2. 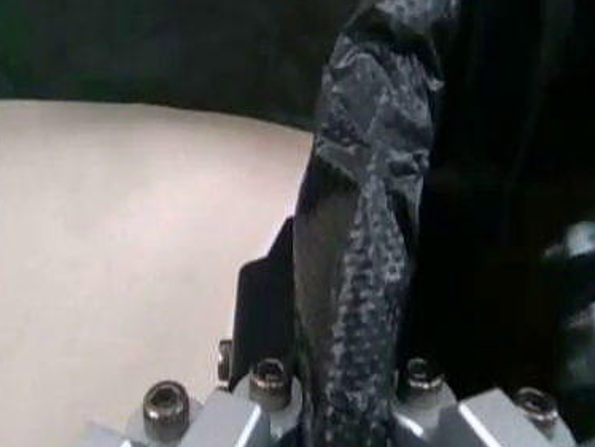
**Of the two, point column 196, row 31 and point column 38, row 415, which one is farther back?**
point column 38, row 415

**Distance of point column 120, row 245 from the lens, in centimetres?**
47 centimetres

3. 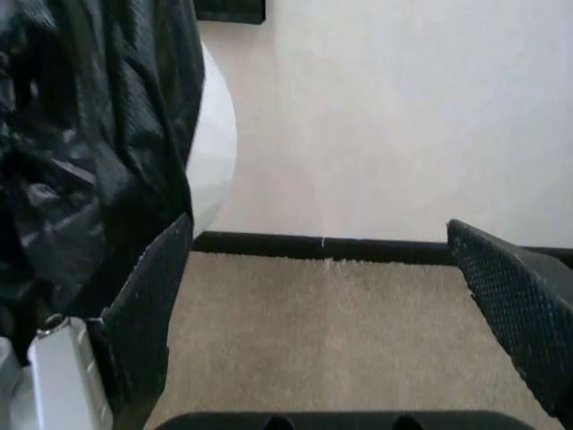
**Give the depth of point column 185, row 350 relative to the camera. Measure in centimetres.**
59 centimetres

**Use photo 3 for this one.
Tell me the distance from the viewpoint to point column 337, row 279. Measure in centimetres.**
65 centimetres

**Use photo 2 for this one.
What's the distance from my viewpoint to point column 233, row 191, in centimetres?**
49 centimetres

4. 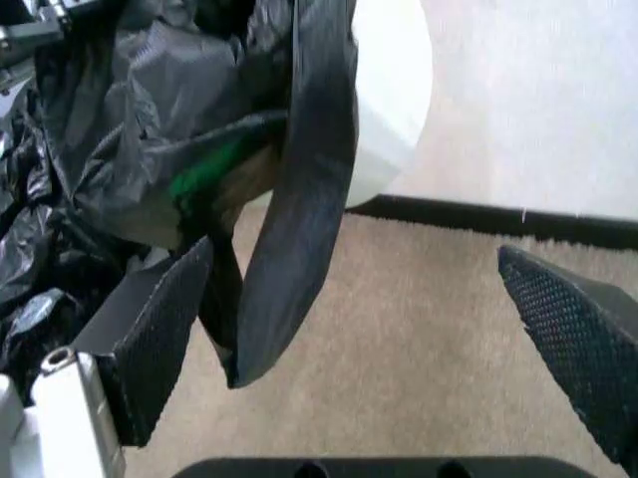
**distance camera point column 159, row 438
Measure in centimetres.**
61 centimetres

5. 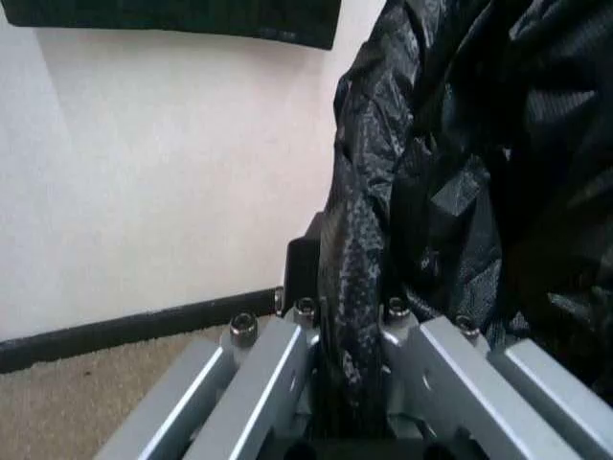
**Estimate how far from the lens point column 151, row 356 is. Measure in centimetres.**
55 centimetres

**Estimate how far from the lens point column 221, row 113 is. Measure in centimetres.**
40 centimetres

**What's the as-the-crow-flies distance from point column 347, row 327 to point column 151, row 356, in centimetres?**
56 centimetres

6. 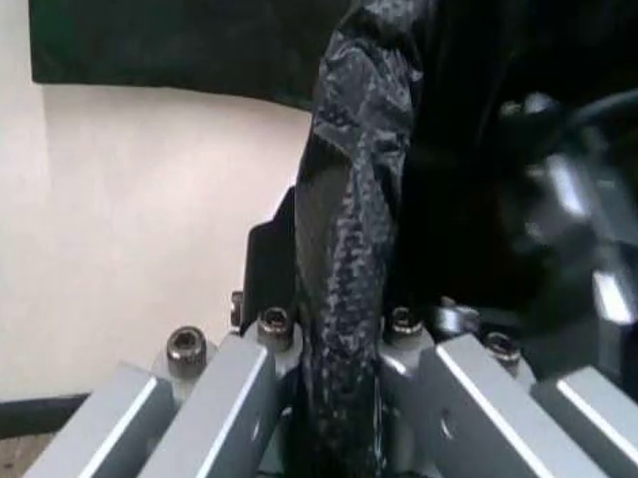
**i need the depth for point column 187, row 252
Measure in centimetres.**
52 centimetres

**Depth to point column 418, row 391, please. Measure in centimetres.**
9 centimetres

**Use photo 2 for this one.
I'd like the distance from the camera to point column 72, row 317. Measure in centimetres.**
49 centimetres

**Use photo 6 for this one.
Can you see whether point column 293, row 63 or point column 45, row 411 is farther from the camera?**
point column 45, row 411

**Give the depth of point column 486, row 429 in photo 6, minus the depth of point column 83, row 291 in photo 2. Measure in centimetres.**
-40 centimetres

